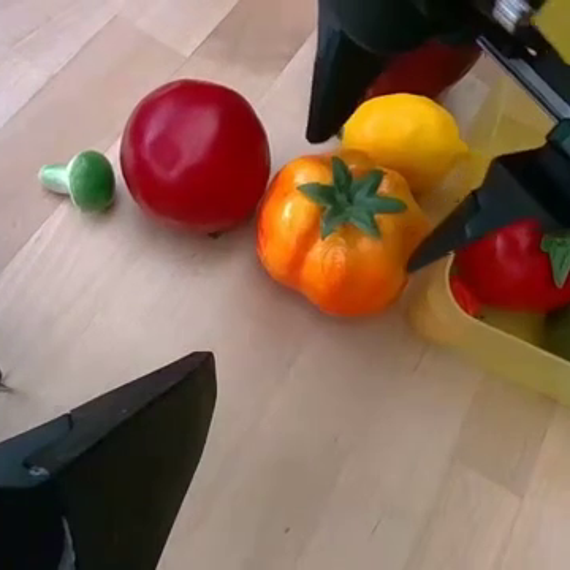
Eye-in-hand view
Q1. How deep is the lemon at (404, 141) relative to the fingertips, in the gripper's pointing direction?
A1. about 176mm

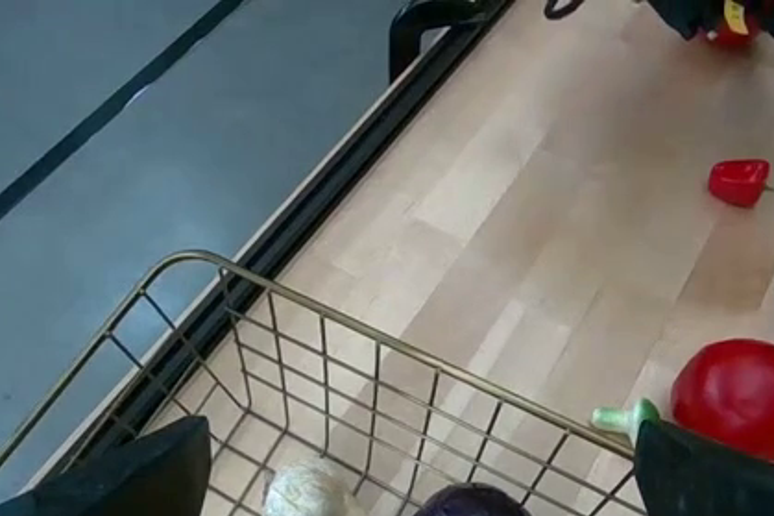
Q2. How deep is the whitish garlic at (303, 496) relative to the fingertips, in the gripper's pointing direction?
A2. about 167mm

